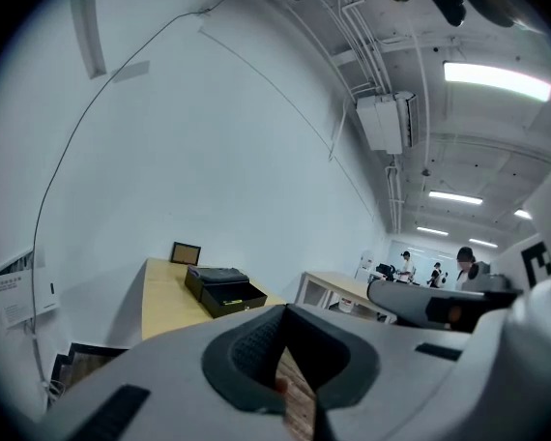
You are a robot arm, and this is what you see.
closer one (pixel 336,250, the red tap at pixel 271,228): Not in this picture
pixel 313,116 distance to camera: 1266 millimeters
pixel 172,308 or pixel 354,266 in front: Pixel 172,308
